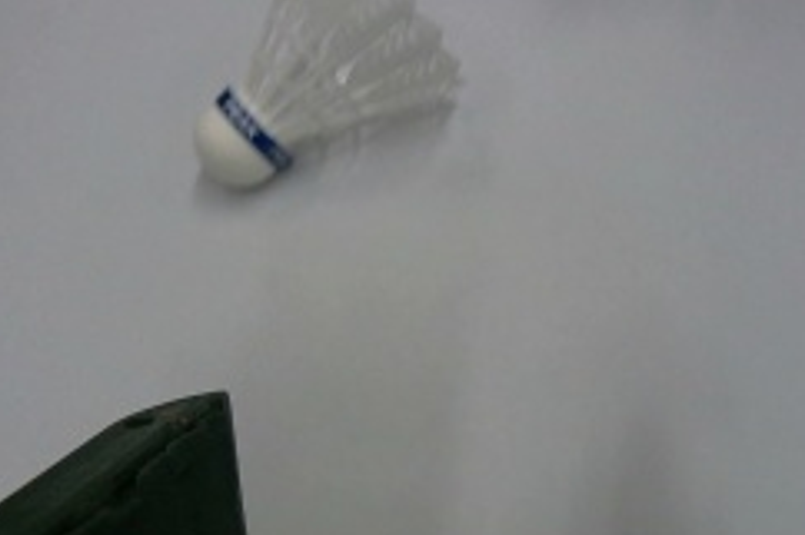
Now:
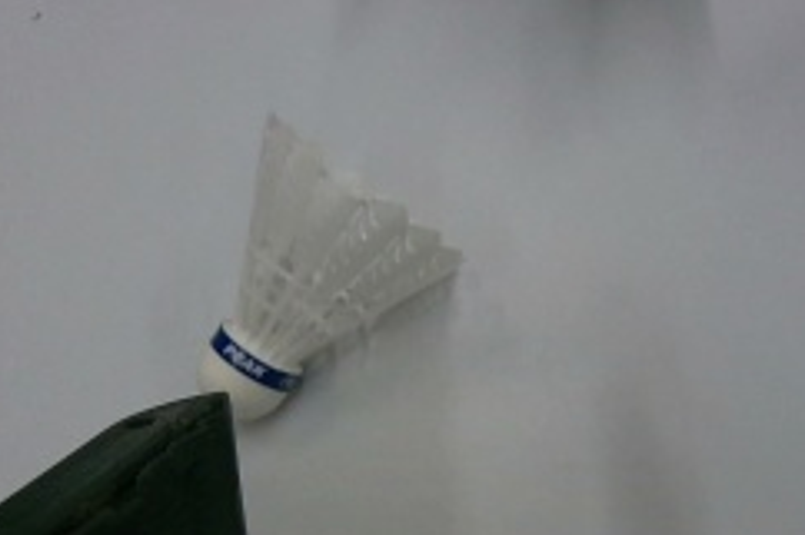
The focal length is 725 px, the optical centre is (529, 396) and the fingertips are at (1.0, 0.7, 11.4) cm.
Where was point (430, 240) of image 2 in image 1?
[451, 67]
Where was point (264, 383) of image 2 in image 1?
[255, 145]
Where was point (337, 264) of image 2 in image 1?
[366, 64]
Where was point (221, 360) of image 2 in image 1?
[220, 116]
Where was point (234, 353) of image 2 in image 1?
[232, 109]
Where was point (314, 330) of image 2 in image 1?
[318, 119]
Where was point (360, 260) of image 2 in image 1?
[387, 67]
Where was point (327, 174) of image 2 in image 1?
out of view
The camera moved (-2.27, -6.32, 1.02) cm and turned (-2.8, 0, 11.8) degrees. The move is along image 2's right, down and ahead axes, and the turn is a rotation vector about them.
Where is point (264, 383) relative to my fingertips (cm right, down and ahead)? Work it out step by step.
In image 1: (255, 145)
Lens distortion: small
Without the rotation = (255, 145) rotated by (2.8, 0, -11.8) degrees = (201, 168)
Shift in y = 168 - 383 = -215 px
Pixels from centre = 168 - 396 = -228 px
Depth = (focal length * move down - pixels from centre * move ahead) / shift = (725 * (-6.32) - (-228) * 1.02) / (-215) = (-4582 - (-232.56)) / (-215) = -4349.44 / (-215) = 20.2 cm
Right of the camera = (x - centre x) * depth / focal length = (264 - 529) * 20.2 / 725 = -7.4 cm
Down from the camera = (y - centre y) * depth / focal length = (383 - 396) * 20.2 / 725 = -0.4 cm
Offset = (right, down, depth) - fingertips = (-7.4, -0.4, 20.2) - (1.0, 0.7, 11.4) = (-8.4, -1.1, 8.8) cm
Between the fingers? no
